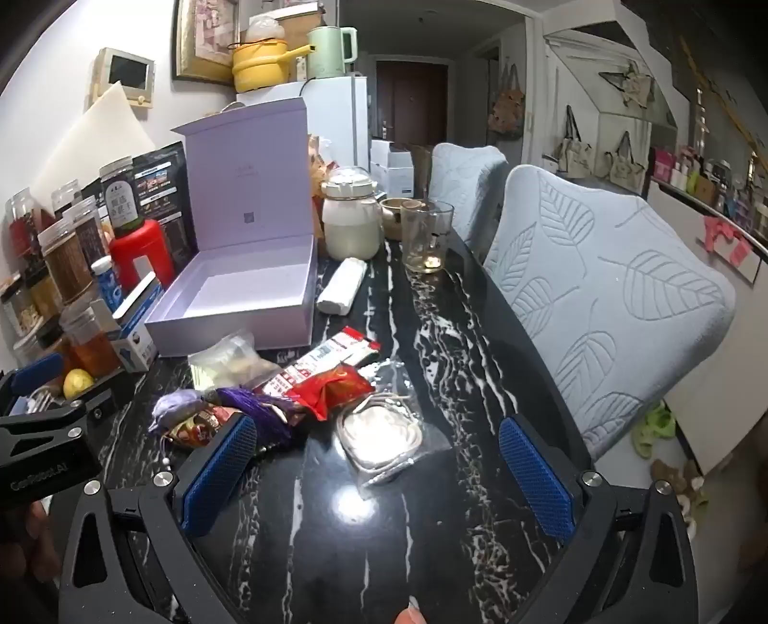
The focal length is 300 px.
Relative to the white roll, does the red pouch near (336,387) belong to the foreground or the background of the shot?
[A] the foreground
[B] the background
[A]
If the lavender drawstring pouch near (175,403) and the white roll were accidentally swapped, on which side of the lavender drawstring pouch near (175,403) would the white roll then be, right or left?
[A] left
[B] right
[A]
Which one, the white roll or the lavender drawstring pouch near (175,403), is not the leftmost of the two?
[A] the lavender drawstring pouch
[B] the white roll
[B]
